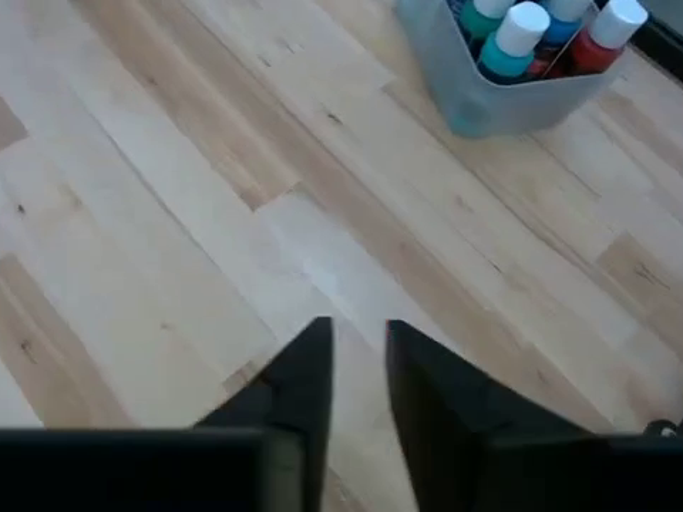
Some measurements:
Operator: Now determine: pixel 659,349 or pixel 330,435, which is farther from the camera? Reply in plain English.
Robot: Of the pair pixel 659,349 and pixel 330,435, the one farther out is pixel 659,349.
Operator: How far does pixel 205,120 lie from the point of view of this shot? Reply in plain English.
Robot: The depth of pixel 205,120 is 34.8 cm.
Operator: Find the distance between pixel 172,269 and the camera. Reply in plain English.
Robot: The estimated depth of pixel 172,269 from the camera is 29.9 cm.
Operator: From the viewpoint of this shot, is pixel 639,334 under 70 cm away?
Robot: Yes
Operator: Where along the depth axis is pixel 347,273, counting from the camera? Reply in plain English.
Robot: In this image, the depth of pixel 347,273 is roughly 31.9 cm.
Operator: For this image, determine the depth of pixel 575,337. Reply in plain English.
Robot: Pixel 575,337 has a depth from the camera of 33.1 cm.
Operator: how far is it pixel 639,334 to pixel 347,273
Reply in plain English.
Robot: The real-world distance between pixel 639,334 and pixel 347,273 is approximately 21.5 cm.
